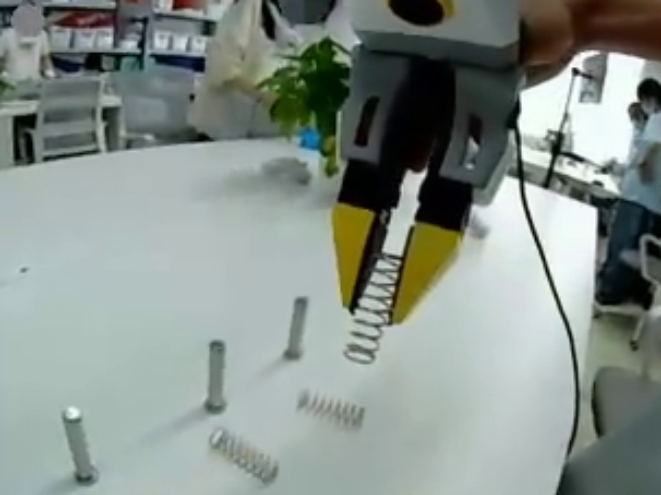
Find the real distance, not the image one, between point (559, 201) and point (587, 114). Measure in cm. A rough figure will do. Return JSON. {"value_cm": 151}
Which is closer to the camera if you compare point (16, 88) and point (559, 201)? Return JSON. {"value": "point (559, 201)"}
How much farther away does point (587, 114) sit than point (302, 18)? Measure in cm. A rough figure will do. Return JSON. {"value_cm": 92}
Tell me the distance from the viewpoint to point (53, 68). Measure in cm. A rough figure will do. Return JSON. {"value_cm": 404}
What's the range from the camera to point (20, 421)? Measure in cm. A rough figure will do. Return JSON. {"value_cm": 26}
For this image, determine the depth of point (450, 68). Measure in cm. A rough figure will do. Return JSON. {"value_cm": 21}
